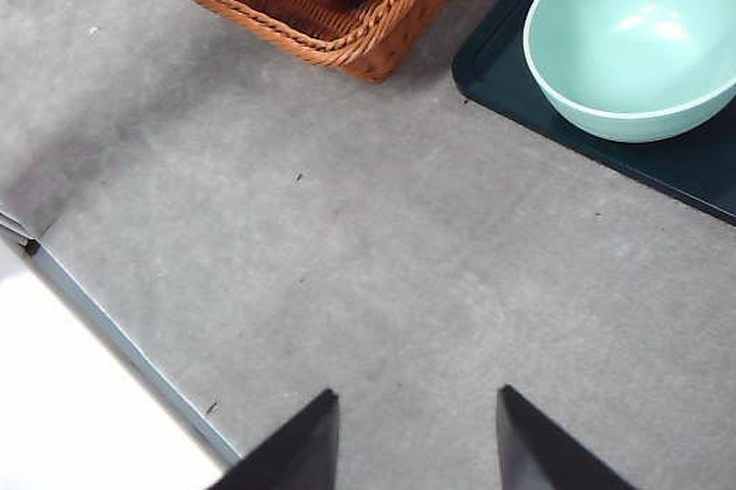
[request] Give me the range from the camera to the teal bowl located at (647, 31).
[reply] 38.6cm.
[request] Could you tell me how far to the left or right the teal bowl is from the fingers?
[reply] 14.0cm right.
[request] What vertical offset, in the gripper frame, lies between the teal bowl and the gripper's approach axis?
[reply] 5.8cm up.
